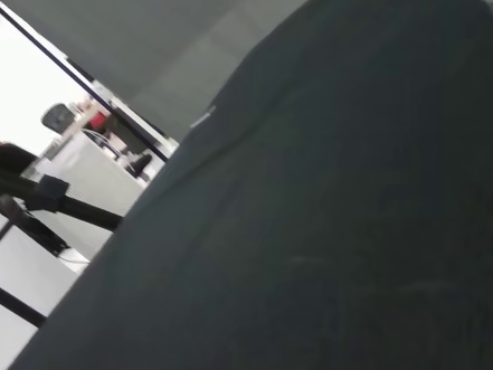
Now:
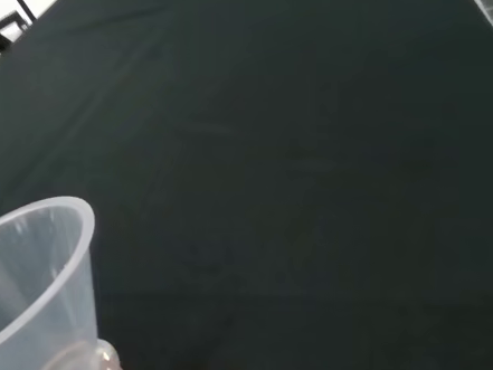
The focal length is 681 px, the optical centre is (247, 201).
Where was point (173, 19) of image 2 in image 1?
[258, 142]
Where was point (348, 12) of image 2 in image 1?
[451, 53]
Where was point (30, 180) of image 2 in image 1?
out of view
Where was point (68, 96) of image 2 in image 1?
[153, 264]
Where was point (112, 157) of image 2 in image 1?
[176, 332]
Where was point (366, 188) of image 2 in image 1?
out of view
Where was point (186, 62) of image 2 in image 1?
[265, 185]
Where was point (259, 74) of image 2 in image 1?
[344, 170]
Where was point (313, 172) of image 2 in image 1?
[424, 299]
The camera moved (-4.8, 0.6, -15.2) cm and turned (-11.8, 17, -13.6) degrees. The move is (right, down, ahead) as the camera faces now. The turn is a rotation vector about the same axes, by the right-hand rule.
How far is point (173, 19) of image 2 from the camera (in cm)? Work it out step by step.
Match in image 1: (258, 142)
Lens distortion: small
Without the rotation = (258, 142) rotated by (11.8, -17, 13.6) degrees = (81, -29)
Shift in x = 81 − 173 = -92 px
Pixels from centre = 81 − 247 = -166 px
Depth = (focal length × move right − pixels from centre × move ahead) ÷ shift = (681 × (-4.8) − (-166) × (-15.2)) ÷ (-92) = (-3268.8 − 2523.2) ÷ (-92) = -5792 ÷ (-92) = 63.0 cm
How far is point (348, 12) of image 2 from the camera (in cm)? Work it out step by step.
Match in image 1: (451, 53)
Lens distortion: small
Without the rotation = (451, 53) rotated by (11.8, -17, 13.6) degrees = (296, -60)
Shift in y = -60 − 12 = -72 px
Pixels from centre = -60 − 201 = -261 px
Depth = (focal length × move down − pixels from centre × move ahead) ÷ shift = (681 × 0.6 − (-261) × (-15.2)) ÷ (-72) = (408.6 − 3967.2) ÷ (-72) = -3558.6 ÷ (-72) = 49.4 cm
